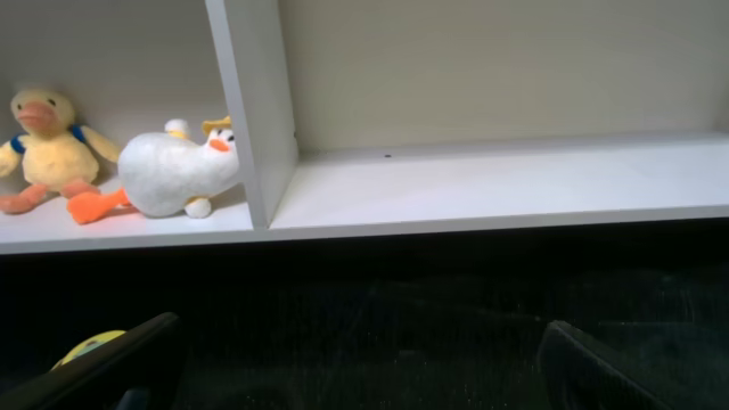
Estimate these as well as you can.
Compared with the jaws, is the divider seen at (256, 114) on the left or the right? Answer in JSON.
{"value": "left"}

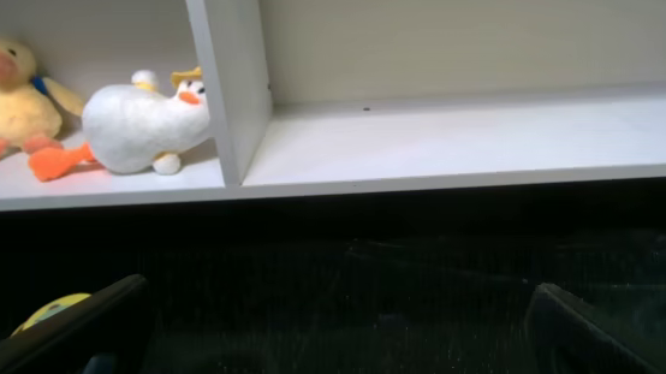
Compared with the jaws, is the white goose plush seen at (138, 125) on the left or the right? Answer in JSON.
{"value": "left"}

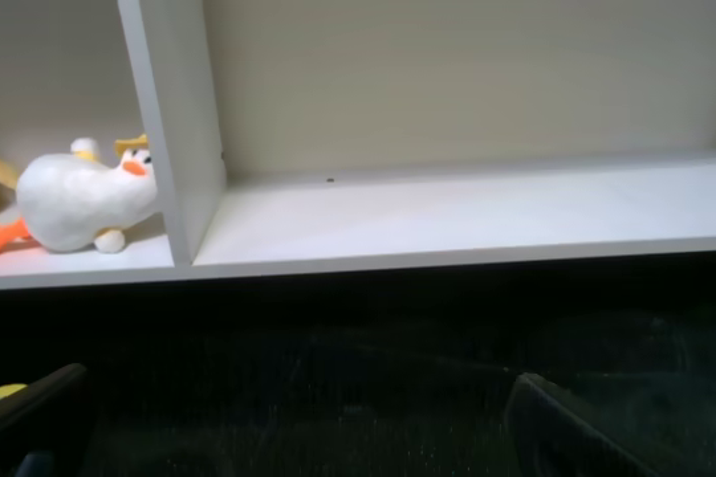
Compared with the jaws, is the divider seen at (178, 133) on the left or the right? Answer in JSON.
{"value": "left"}

